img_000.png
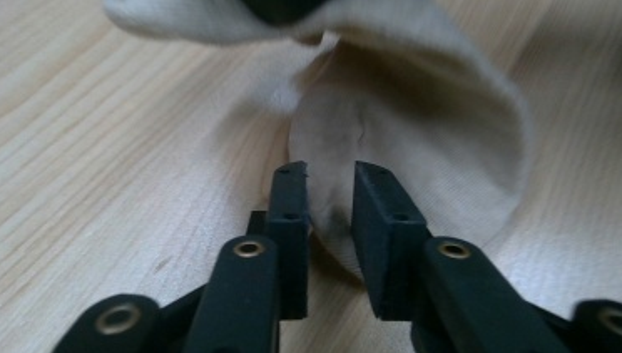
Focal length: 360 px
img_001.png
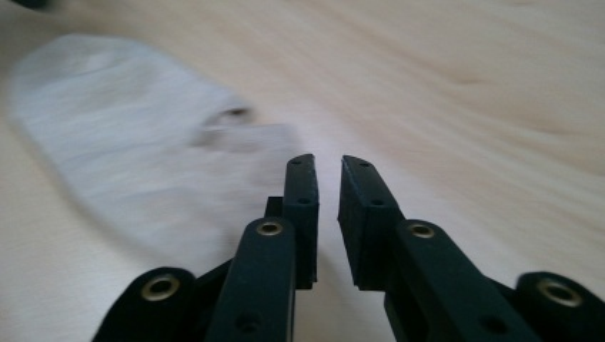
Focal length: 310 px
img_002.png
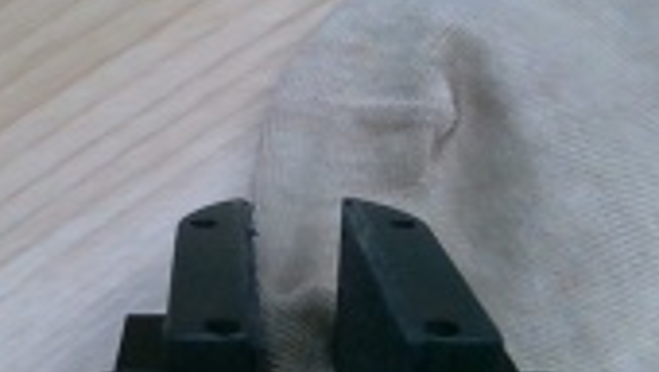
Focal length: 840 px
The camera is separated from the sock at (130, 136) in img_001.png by 14.9 centimetres.
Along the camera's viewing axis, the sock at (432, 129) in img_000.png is 11.5 centimetres out.
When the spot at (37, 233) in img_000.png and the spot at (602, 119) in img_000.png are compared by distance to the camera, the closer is the spot at (37, 233) in img_000.png.
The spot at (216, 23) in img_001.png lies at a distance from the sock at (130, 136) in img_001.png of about 9.8 centimetres.
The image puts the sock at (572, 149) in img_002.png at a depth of 10.8 centimetres.
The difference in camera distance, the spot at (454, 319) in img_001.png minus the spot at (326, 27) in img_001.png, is -15.3 centimetres.
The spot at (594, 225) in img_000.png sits 12.4 centimetres from the camera.
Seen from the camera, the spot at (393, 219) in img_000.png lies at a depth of 7.3 centimetres.
